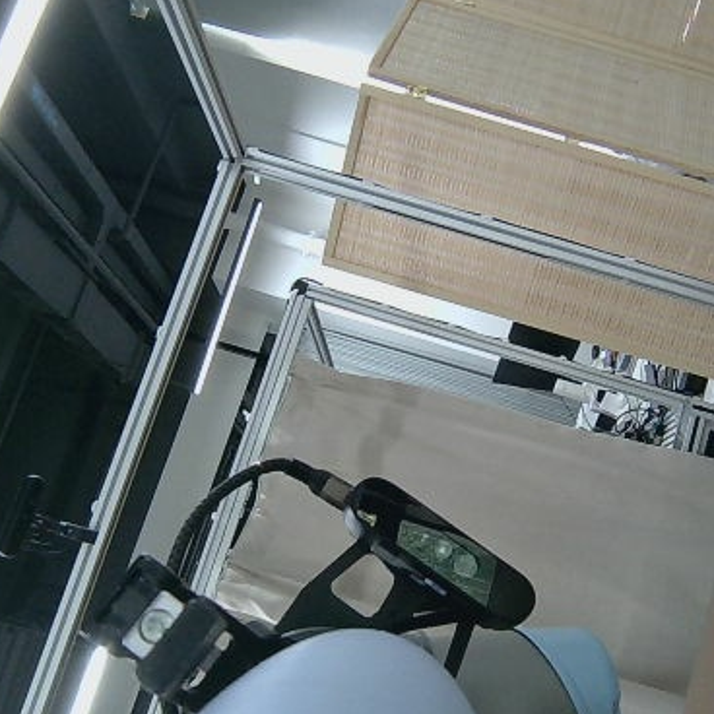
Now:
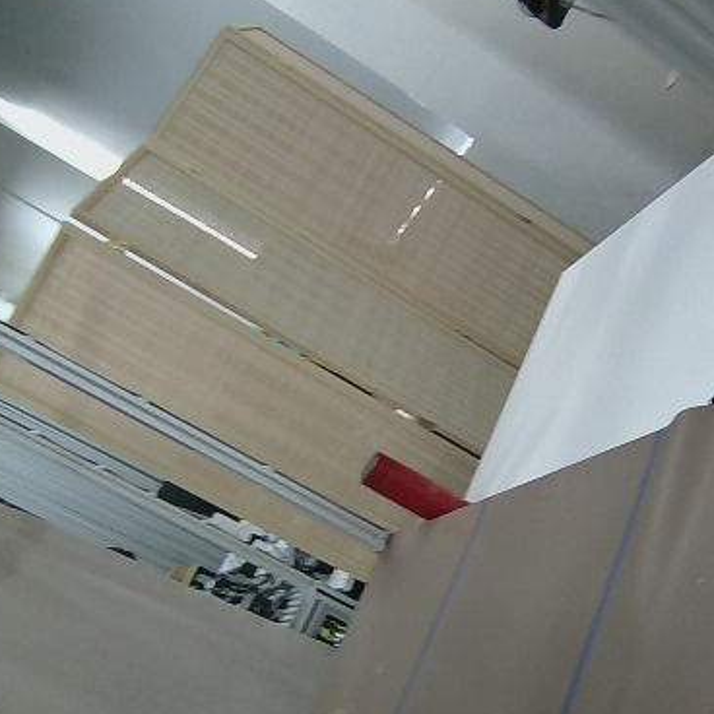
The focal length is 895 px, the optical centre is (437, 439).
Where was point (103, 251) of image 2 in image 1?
[405, 102]
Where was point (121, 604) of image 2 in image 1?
[501, 450]
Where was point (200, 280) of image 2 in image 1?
[504, 107]
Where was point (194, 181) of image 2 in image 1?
[472, 14]
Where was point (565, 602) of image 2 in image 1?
out of view
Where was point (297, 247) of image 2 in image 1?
[592, 49]
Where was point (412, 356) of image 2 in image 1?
out of view
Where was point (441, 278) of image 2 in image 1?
out of view
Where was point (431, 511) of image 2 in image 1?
out of view
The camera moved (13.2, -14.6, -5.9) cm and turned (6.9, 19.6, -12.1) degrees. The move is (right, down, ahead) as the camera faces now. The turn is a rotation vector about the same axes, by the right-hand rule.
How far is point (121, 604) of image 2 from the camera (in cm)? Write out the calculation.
Match in image 1: (501, 450)
Lens distortion: small
Corrected for the turn = (501, 450) rotated by (-6.9, -19.6, 12.1) degrees = (174, 541)
Disparity in y = 541 - 604 = -63 px
Pixels from centre = 541 - 439 = 102 px
Depth = (focal length · move down - pixels from centre · move ahead) / disparity = (895 · (-14.6) - 102 · (-5.9)) / (-63) = (-13067 - (-601.8)) / (-63) = -12465.2 / (-63) = 197.9 cm
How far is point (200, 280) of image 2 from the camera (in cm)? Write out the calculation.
Match in image 1: (504, 107)
Lens distortion: small
Corrected for the turn = (504, 107) rotated by (-6.9, -19.6, 12.1) degrees = (254, 208)
Disparity in y = 208 - 280 = -72 px
Pixels from centre = 208 - 439 = -231 px
Depth = (focal length · move down - pixels from centre · move ahead) / disparity = (895 · (-14.6) - (-231) · (-5.9)) / (-72) = (-13067 - 1362.9) / (-72) = -14429.9 / (-72) = 200.4 cm
